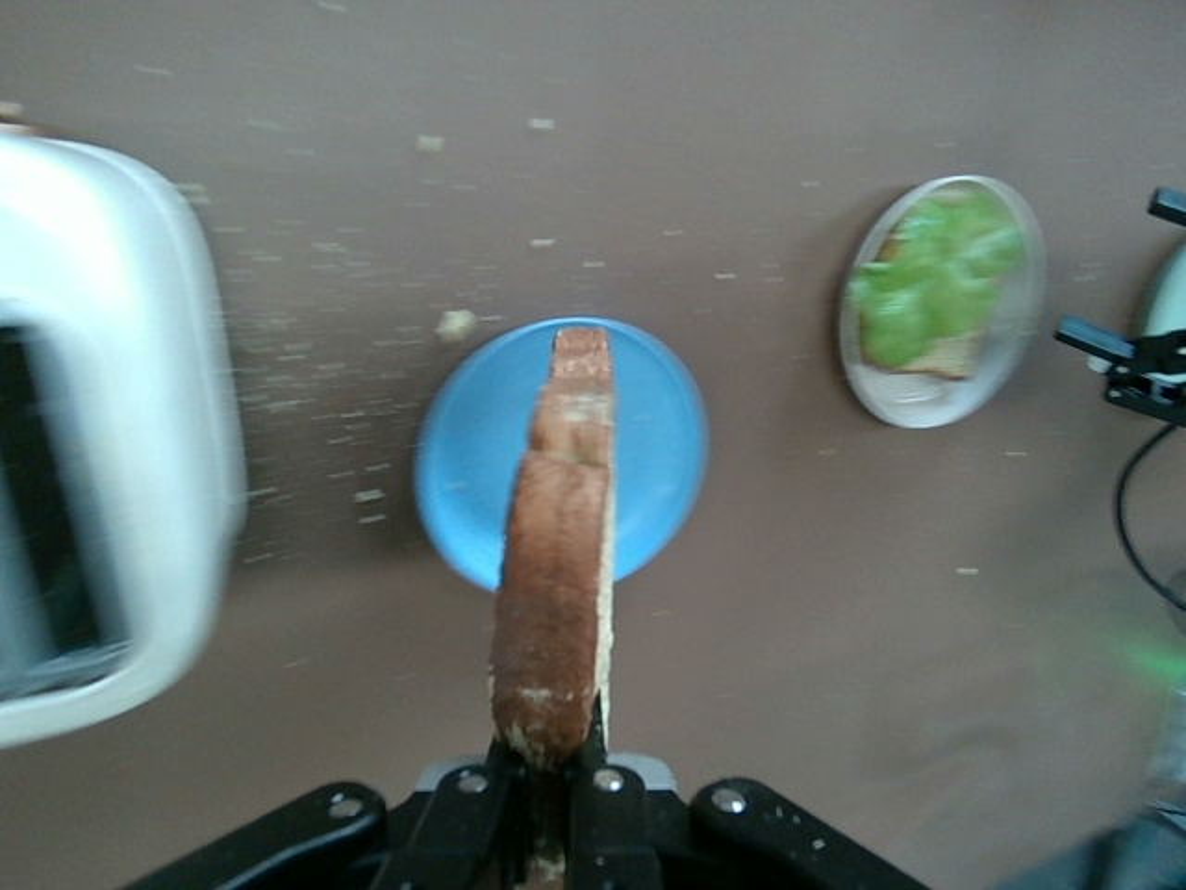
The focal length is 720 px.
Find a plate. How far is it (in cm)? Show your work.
Pixel: (908, 399)
Edge pixels: (882, 419), (1000, 182)
Span in pixels = sqrt((1000 - 882)**2 + (419 - 182)**2) = 265 px
Actual span ~ 21.0 cm
Distance from the camera = focal length * actual span / span in pixels = 720 * 21.0 / 265 = 57.1 cm
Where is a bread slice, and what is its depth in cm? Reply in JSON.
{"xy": [553, 603], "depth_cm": 12.0}
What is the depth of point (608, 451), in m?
0.144
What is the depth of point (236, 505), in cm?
41.9
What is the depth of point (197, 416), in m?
0.315
